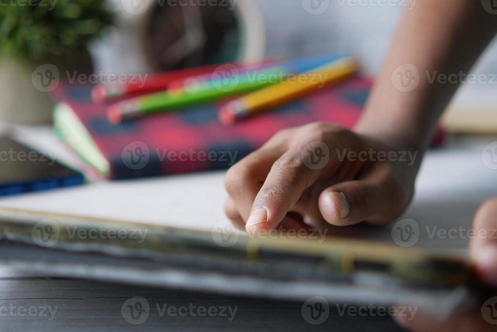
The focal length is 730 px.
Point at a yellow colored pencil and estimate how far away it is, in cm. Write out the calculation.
Position in the image: (287, 90)
Endpoints: (219, 117), (356, 62)
Size in the image = √((356 - 219)² + (117 - 62)²) = 148 px
True size ≈ 10.5 cm
Distance = focal length × true size / size in the image = 730 × 10.5 / 148 = 51.8 cm
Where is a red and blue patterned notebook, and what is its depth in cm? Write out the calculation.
Position in the image: (190, 132)
Endpoints: (66, 142), (360, 112)
Size in the image = √((360 - 66)² + (142 - 112)²) = 296 px
True size ≈ 19.0 cm
Distance = focal length × true size / size in the image = 730 × 19.0 / 296 = 46.9 cm
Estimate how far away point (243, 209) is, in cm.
35.0
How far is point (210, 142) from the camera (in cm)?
45.5
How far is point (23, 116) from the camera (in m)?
0.568
